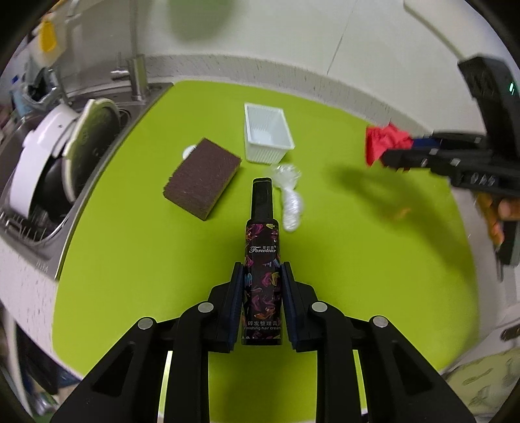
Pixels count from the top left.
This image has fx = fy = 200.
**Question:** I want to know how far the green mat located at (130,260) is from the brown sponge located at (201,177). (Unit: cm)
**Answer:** Roughly 10.4 cm in a straight line.

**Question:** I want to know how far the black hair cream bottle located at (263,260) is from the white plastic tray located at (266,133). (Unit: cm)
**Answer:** Roughly 20.5 cm in a straight line.

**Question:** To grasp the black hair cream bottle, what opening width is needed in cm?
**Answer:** It's about 2.1 cm across.

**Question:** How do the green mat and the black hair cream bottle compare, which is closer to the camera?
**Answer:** The black hair cream bottle, by the look of it.

